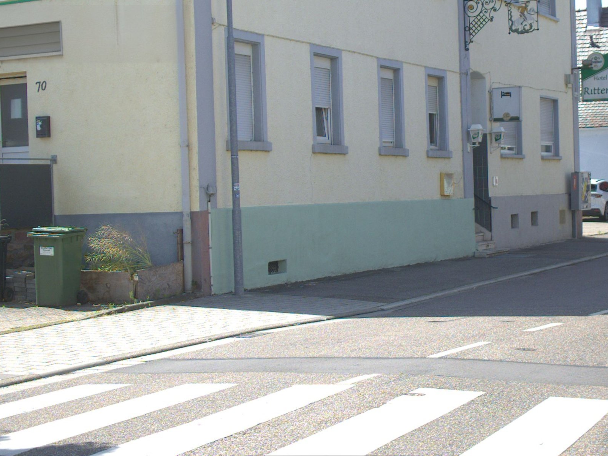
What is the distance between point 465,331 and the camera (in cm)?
1401

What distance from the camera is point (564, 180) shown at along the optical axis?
3384 cm

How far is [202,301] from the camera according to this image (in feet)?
59.0

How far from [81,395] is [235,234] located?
886cm

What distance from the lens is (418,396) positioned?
9442mm

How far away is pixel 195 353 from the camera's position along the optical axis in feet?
43.3

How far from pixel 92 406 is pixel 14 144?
1156 cm

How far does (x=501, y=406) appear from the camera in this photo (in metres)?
9.03

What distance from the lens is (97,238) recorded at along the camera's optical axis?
1788 cm

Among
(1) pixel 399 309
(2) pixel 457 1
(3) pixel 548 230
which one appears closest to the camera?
(1) pixel 399 309

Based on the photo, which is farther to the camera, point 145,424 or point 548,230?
point 548,230

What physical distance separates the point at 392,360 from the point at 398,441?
3.90 metres

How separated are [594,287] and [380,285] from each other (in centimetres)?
334

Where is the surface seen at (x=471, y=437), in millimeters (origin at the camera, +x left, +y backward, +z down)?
(-1013, -7876, 1261)

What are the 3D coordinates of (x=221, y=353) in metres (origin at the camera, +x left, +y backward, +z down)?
(0.83, -13.12, 1.25)

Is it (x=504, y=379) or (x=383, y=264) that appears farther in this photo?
(x=383, y=264)

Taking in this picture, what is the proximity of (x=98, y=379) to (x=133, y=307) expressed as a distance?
5426mm

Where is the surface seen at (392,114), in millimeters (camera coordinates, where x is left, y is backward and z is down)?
(-1662, -24344, -2117)

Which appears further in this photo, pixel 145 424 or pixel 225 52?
pixel 225 52

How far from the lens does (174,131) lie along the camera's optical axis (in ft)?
61.7

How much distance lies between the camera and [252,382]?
1059 cm

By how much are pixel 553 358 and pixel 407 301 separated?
22.3ft

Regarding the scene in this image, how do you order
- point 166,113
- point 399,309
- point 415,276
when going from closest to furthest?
1. point 399,309
2. point 166,113
3. point 415,276
